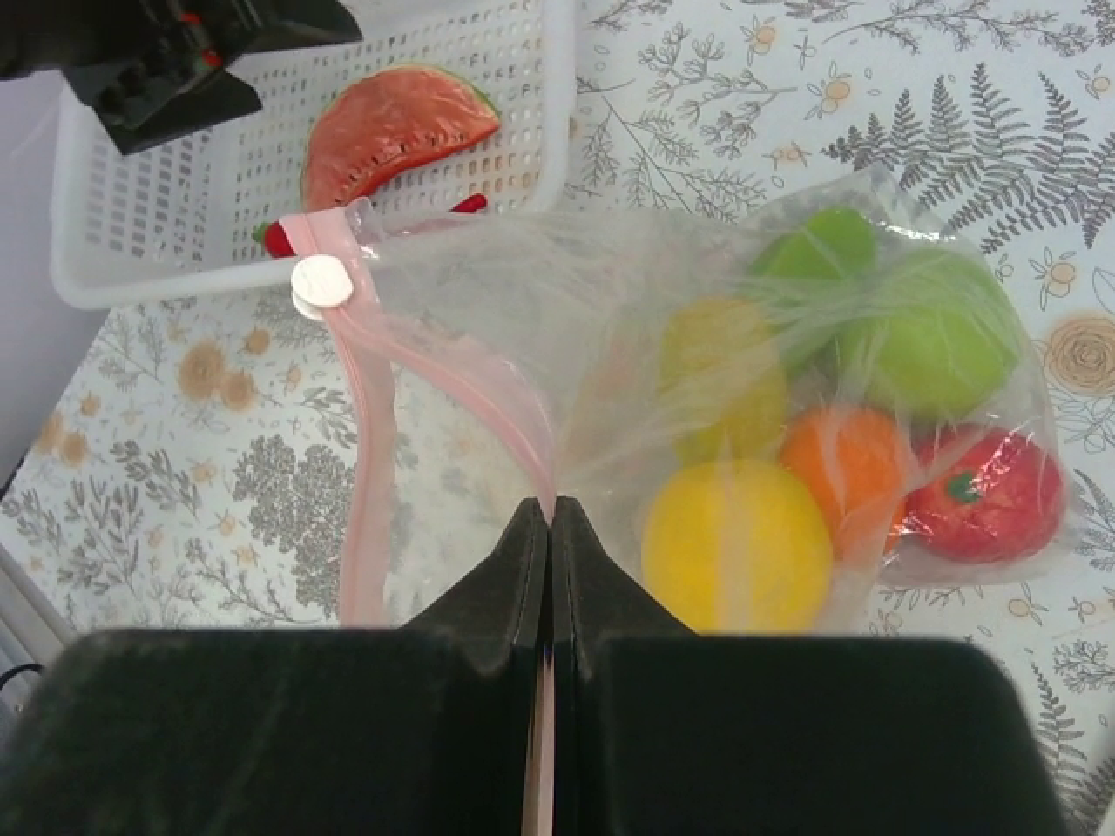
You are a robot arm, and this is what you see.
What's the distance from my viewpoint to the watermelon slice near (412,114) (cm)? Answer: 43.8 centimeters.
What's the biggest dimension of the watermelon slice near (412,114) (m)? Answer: 0.126 meters.
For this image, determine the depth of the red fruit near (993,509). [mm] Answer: 283 millimeters.
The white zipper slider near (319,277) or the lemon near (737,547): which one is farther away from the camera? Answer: The lemon.
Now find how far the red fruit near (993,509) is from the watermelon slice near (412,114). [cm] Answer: 39.4 centimeters.
